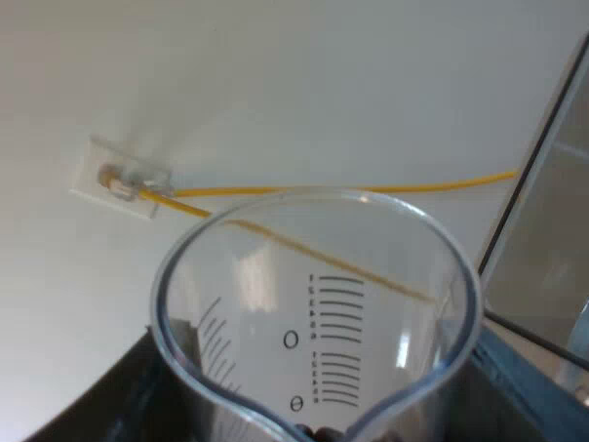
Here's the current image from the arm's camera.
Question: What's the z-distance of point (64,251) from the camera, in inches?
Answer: 33.8 inches

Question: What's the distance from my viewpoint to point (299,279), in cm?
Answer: 12.5 centimetres

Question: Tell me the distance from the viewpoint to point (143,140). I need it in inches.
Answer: 33.7 inches

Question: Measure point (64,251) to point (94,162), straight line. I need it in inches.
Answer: 5.3 inches

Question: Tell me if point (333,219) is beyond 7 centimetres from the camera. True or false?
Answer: True

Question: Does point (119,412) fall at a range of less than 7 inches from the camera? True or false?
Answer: True

